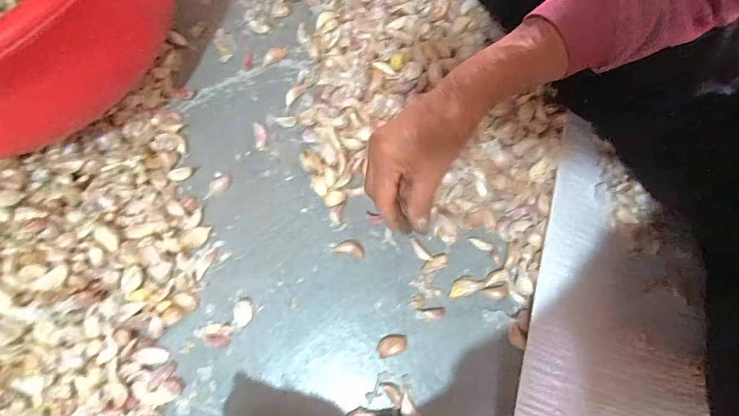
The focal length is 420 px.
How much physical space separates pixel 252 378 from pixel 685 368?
0.428 metres

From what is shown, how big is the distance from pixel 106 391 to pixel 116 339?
0.050 meters

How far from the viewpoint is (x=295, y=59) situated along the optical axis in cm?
49.6

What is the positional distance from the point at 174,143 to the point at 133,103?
0.203ft

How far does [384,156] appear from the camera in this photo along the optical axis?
1.146 ft

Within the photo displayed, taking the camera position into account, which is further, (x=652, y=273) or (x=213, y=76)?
(x=213, y=76)

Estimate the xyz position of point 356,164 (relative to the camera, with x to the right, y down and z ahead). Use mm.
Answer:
(-14, -46, 451)

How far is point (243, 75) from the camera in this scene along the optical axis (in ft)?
1.622

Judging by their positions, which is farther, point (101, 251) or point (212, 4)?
point (212, 4)

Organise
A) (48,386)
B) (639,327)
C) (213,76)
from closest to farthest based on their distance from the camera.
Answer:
(48,386), (639,327), (213,76)

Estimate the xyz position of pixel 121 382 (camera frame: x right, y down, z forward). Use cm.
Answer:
(-24.0, 16.9, 40.8)

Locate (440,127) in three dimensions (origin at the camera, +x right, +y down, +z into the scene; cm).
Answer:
(5.7, -6.5, 33.4)

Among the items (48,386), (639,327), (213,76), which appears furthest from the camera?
(213,76)

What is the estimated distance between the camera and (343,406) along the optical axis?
1.326ft

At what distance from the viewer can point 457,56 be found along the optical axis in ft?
1.447

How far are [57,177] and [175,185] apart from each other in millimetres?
104

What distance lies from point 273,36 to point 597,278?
451 mm

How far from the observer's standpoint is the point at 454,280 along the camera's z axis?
0.427m

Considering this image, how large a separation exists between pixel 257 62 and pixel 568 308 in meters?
0.433

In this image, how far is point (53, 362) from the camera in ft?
1.256

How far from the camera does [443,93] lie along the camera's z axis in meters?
0.334

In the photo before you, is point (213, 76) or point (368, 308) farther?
point (213, 76)

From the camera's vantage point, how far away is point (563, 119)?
429 millimetres
